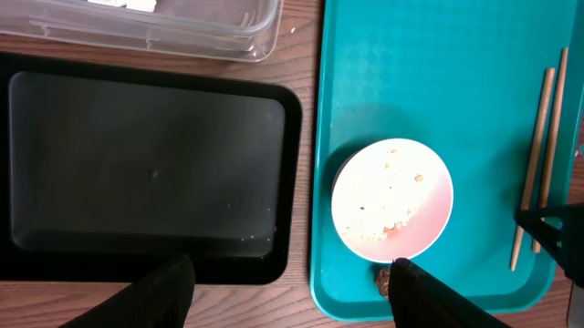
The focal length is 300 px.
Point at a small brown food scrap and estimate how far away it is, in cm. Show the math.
Location: (381, 277)
Endpoints: (382, 269), (382, 295)
Size in pixels = 295 - 269 = 26 px
True size: about 2.8 cm
Distance from the camera = focal length * true size / size in pixels = 300 * 2.8 / 26 = 32.3 cm
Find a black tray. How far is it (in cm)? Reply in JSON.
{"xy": [151, 160], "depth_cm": 28.4}
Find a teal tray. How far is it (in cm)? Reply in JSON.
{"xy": [434, 64], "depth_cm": 31.3}
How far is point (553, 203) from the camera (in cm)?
35.3
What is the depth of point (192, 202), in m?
0.29
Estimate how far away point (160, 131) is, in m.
0.28
